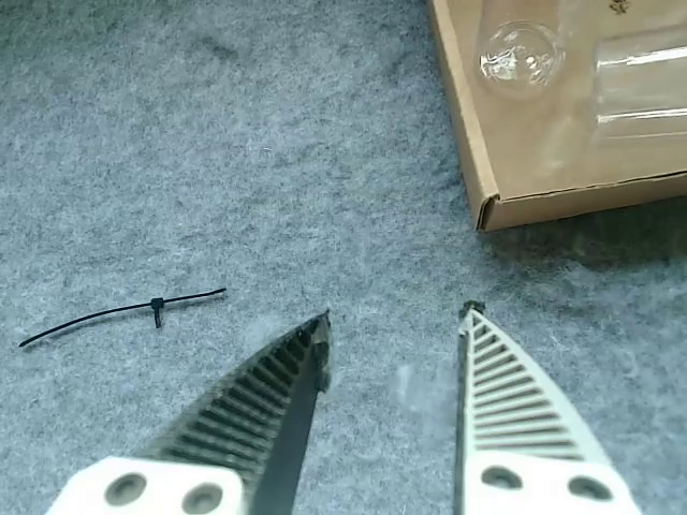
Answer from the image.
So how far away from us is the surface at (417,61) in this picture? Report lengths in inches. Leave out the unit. 9.1
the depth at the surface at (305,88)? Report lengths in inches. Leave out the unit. 9.4
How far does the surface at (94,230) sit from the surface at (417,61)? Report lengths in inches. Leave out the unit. 7.1
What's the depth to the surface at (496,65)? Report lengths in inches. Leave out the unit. 8.7
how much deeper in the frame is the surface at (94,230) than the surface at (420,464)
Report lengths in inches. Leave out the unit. 2.1
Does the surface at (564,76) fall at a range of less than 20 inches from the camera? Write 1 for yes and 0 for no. 1
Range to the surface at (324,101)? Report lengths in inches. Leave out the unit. 9.3
